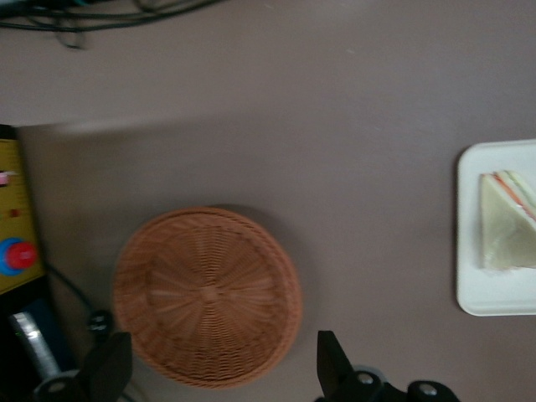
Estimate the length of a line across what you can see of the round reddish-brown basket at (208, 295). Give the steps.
True size ≈ 28.8 cm
Opposite edges: (155, 218), (259, 375)
Size in the image = √((259 - 155)² + (375 - 218)²) = 188 px
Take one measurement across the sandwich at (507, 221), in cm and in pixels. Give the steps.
True size ≈ 14.9 cm
Opposite edges: (507, 171), (507, 269)
Size in the image = 269 - 171 = 98 px
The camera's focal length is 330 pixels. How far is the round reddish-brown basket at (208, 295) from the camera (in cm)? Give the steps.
Distance from the camera = focal length · true size / size in the image = 330 · 28.8 / 188 = 50.6 cm
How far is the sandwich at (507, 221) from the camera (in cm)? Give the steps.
Distance from the camera = focal length · true size / size in the image = 330 · 14.9 / 98 = 50.2 cm
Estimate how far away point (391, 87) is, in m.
0.477
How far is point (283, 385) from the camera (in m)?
0.556
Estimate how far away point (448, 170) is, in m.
0.484
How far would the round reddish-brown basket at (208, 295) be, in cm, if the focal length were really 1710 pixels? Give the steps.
Distance from the camera = focal length · true size / size in the image = 1710 · 28.8 / 188 = 262.0 cm
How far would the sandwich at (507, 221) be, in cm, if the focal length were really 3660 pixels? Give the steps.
Distance from the camera = focal length · true size / size in the image = 3660 · 14.9 / 98 = 556.5 cm
